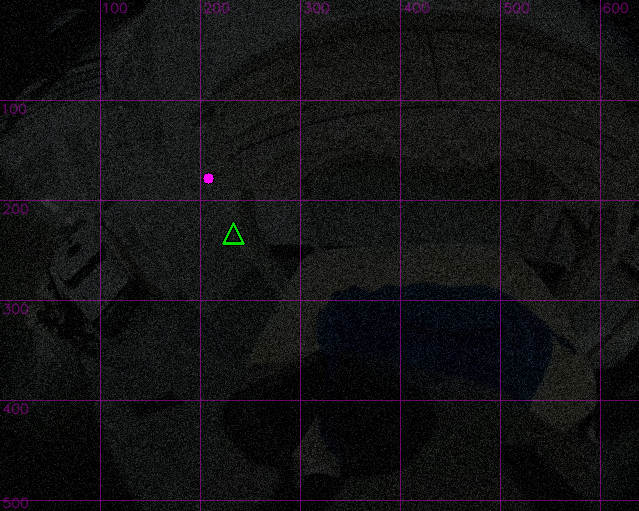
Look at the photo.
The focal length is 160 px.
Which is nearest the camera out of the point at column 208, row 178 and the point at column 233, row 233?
the point at column 233, row 233
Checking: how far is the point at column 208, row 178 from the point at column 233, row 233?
24.3 inches
